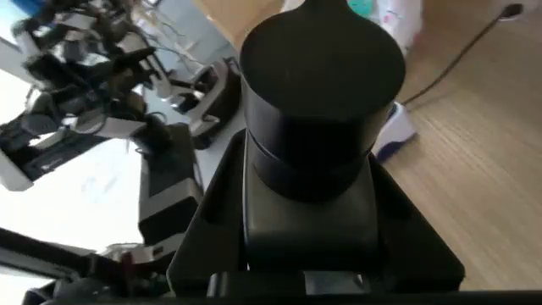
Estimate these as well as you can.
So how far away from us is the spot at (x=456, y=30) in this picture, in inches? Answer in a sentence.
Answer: The range from the camera to the spot at (x=456, y=30) is 18 inches.
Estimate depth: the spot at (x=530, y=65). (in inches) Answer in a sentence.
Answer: The image puts the spot at (x=530, y=65) at a depth of 14 inches.
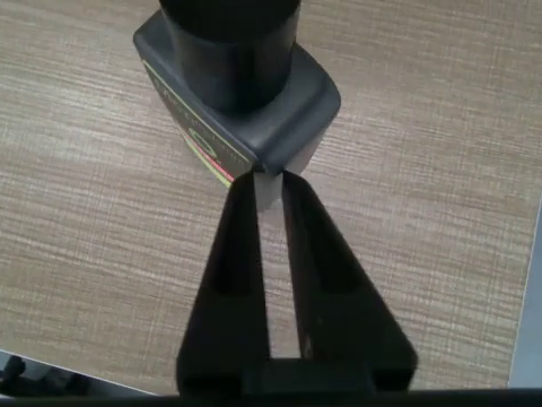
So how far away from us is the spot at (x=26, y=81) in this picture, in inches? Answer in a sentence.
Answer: The range from the camera to the spot at (x=26, y=81) is 9 inches.
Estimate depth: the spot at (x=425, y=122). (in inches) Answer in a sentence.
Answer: The image puts the spot at (x=425, y=122) at a depth of 9 inches.
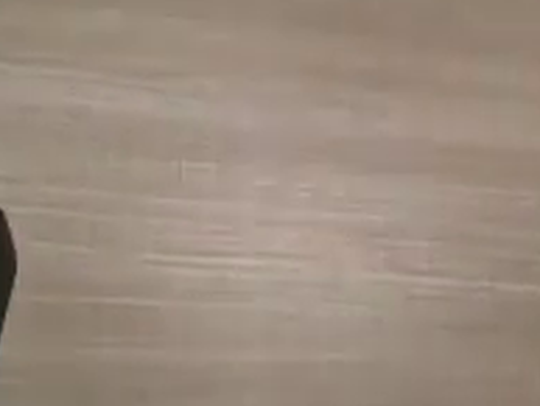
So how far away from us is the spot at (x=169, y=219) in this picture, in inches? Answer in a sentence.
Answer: The range from the camera to the spot at (x=169, y=219) is 14 inches.
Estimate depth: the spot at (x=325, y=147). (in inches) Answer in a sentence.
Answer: The image puts the spot at (x=325, y=147) at a depth of 14 inches.
